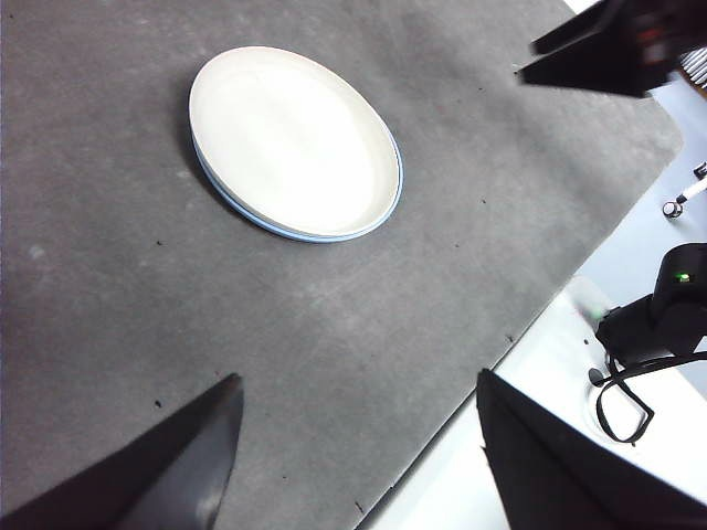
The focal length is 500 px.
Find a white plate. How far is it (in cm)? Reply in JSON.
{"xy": [293, 146], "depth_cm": 48.2}
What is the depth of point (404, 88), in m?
0.601
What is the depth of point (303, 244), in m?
0.444
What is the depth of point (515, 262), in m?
0.544
